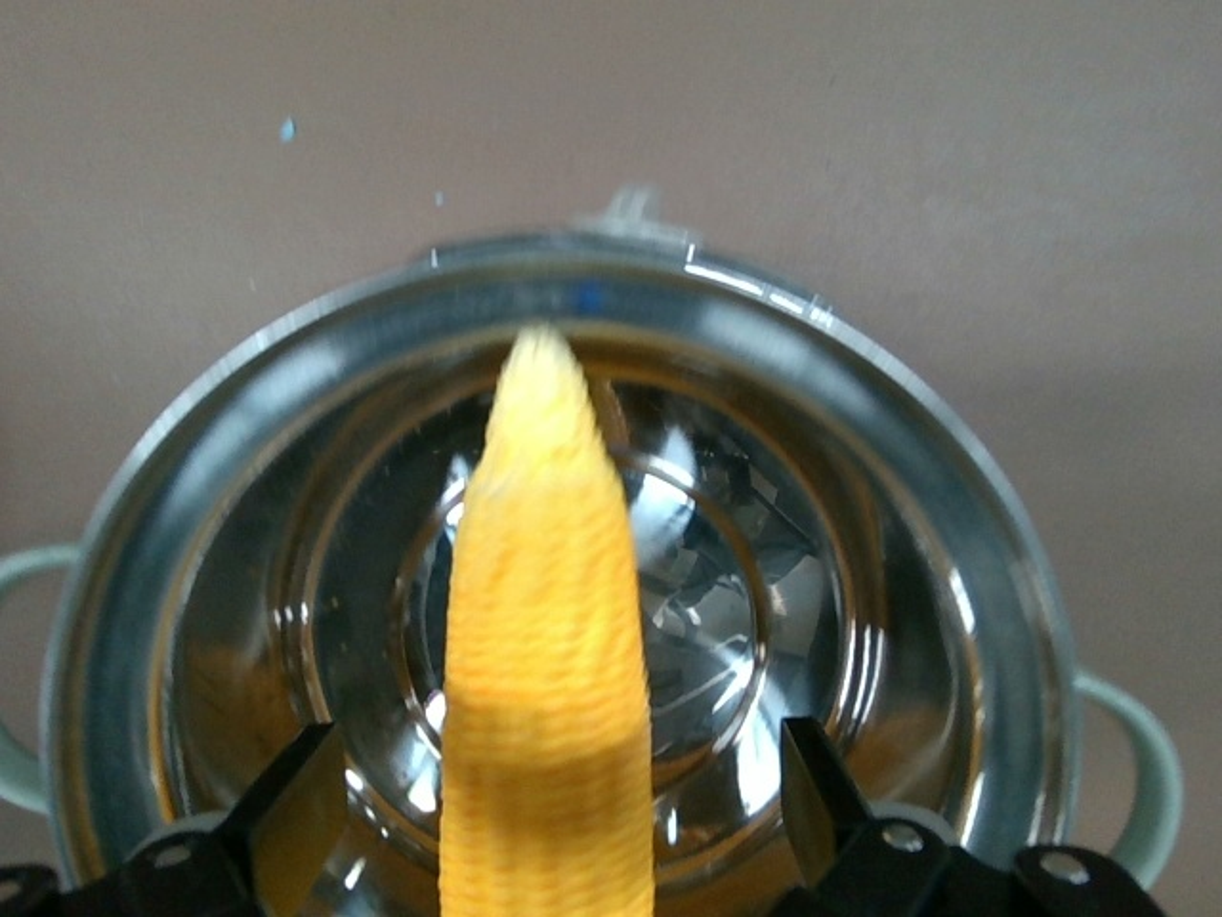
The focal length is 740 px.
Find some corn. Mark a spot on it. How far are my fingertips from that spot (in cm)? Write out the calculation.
Where the fingertips would meet: at (567, 730), depth: about 16.4 cm
Corn: at (543, 631), depth: about 18.2 cm
Ahead = object depth - fingertip depth = 18.2 - 16.4 = 1.8 cm
Right of the fingertips: about -0.7 cm
Down from the fingertips: about -1.8 cm
Straight-line distance = sqrt(ahead^2 + right^2 + down^2) = sqrt(1.8^2 + (-0.7)^2 + (-1.8)^2) = 2.6 cm
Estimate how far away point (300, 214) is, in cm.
27.9
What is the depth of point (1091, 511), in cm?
29.6
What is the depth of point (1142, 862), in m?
0.207
